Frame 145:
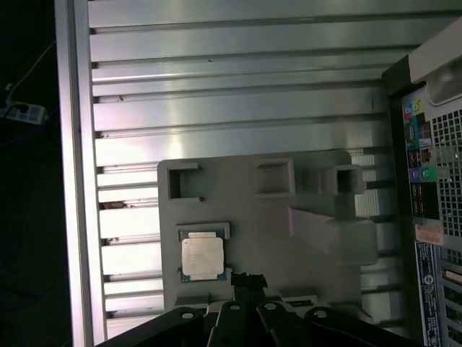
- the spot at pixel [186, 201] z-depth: 10.8 inches
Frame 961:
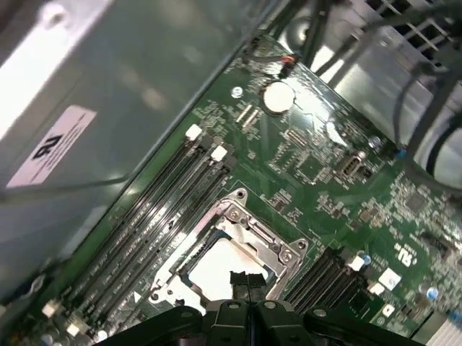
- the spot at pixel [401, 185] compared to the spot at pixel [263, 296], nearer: The spot at pixel [263, 296]
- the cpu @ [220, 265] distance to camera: 7.7 inches
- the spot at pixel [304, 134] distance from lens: 7.9 inches
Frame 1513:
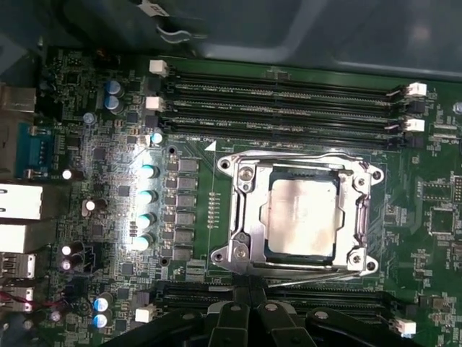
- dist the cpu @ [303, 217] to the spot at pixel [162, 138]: 3.7 inches
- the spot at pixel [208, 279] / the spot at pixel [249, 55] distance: 5.5 inches
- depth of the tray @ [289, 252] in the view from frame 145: 12.4 inches
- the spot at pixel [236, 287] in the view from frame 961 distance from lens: 5.8 inches
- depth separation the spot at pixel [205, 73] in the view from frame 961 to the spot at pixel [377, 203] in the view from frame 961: 1.2 inches
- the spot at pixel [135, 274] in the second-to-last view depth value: 8.0 inches
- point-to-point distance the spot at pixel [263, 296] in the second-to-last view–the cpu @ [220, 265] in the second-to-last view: 2.7 inches
